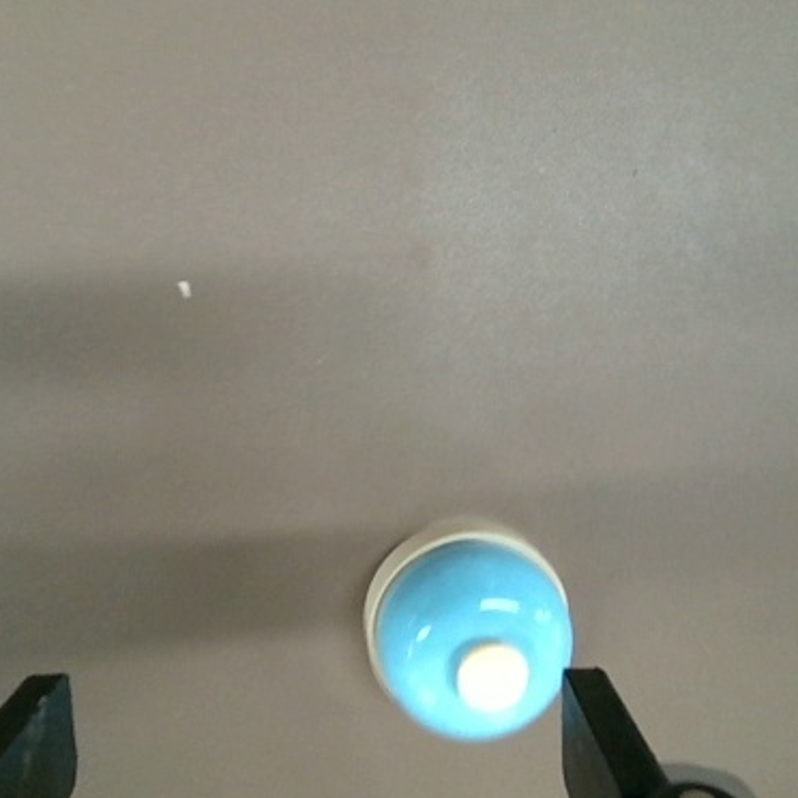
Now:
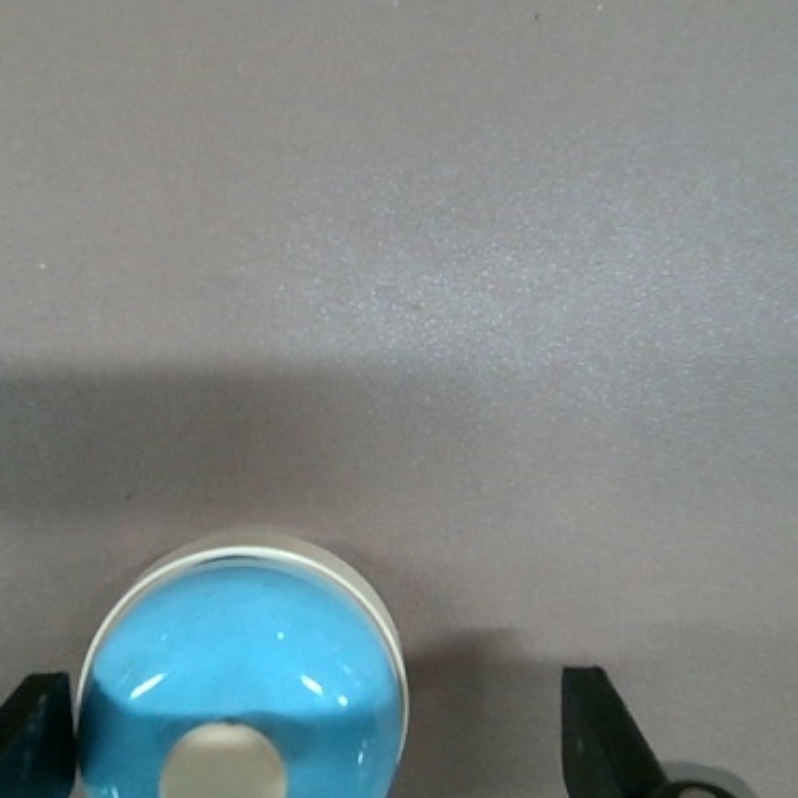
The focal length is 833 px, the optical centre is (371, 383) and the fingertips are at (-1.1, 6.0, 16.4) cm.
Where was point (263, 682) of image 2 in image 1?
[502, 617]
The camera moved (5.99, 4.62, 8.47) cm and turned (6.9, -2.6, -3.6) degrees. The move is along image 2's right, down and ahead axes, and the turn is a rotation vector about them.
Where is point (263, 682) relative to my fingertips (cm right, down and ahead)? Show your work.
In image 1: (502, 617)
Lens distortion: small
With the camera's turn undone = (502, 617) rotated by (-6.9, 2.6, 3.6) degrees = (529, 742)
Shift in x = 529 - 263 = 266 px
Pixels from centre = 529 - 371 = 158 px
Depth = (focal length * move right - pixels from centre * move ahead) / shift = (833 * 5.99 - 158 * 8.47) / 266 = (4989.67 - 1338.26) / 266 = 3651.41 / 266 = 13.7 cm
Right of the camera = (x - centre x) * depth / focal length = (263 - 371) * 13.7 / 833 = -1.8 cm
Down from the camera = (y - centre y) * depth / focal length = (682 - 383) * 13.7 / 833 = 4.9 cm
From the fingertips = (right, down, depth) - fingertips = (-1.8, 4.9, 13.7) - (-1.1, 6.0, 16.4) = (-0.7, -1.1, -2.7) cm
Between the fingers? maybe
